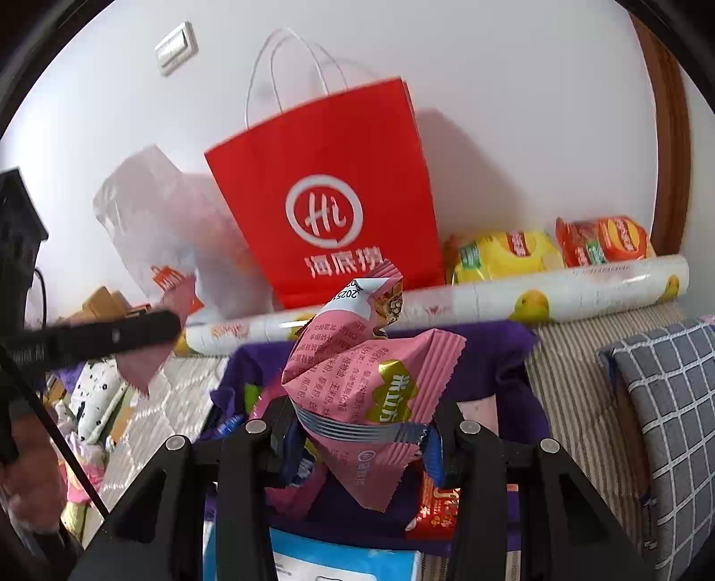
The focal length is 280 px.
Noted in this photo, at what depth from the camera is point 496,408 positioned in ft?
0.655

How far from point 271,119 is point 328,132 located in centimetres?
6.1

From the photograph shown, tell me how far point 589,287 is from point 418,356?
28.0 cm

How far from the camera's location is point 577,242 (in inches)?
11.44

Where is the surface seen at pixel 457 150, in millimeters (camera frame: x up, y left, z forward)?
(210, -129, 318)

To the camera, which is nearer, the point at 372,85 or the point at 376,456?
the point at 376,456

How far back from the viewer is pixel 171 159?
0.363 metres

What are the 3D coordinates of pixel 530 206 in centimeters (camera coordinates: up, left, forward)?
(14.9, -25.4, 34.2)

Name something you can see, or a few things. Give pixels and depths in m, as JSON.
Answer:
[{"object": "puffed pink packet", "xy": [371, 388], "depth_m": 0.069}]

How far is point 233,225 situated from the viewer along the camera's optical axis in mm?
365

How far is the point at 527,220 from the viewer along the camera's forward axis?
35.7cm

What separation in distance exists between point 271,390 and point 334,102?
265 millimetres

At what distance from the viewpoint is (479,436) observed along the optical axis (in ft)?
0.231

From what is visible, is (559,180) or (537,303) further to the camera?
(559,180)

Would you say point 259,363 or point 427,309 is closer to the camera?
point 427,309

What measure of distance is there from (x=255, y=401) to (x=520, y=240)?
0.365 metres

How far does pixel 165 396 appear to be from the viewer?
350 mm

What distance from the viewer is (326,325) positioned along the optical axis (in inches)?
3.46
